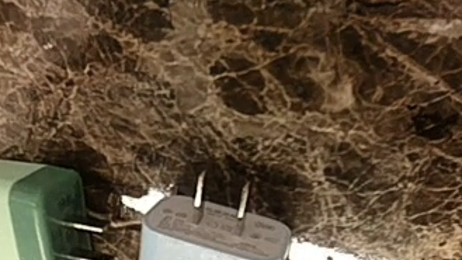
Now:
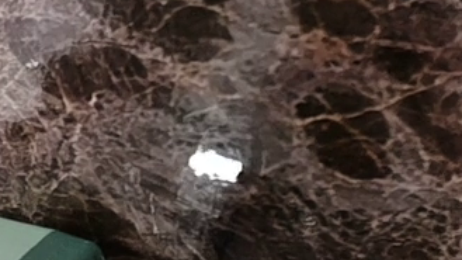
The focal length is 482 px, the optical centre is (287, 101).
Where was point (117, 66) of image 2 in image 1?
[104, 46]
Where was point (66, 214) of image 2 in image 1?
[59, 154]
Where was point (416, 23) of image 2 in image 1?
[277, 15]
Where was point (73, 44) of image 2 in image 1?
[77, 32]
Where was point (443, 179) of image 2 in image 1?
[300, 114]
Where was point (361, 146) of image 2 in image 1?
[248, 93]
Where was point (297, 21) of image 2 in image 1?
[210, 16]
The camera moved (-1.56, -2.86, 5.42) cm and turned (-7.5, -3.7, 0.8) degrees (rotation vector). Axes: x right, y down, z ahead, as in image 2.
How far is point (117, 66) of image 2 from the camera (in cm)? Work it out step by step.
In image 1: (104, 46)
Lens distortion: too large to triangulate
Estimated depth ≈ 9.0 cm
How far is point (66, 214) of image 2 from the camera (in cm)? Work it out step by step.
In image 1: (59, 154)
Lens distortion: too large to triangulate
Estimated depth ≈ 10.7 cm
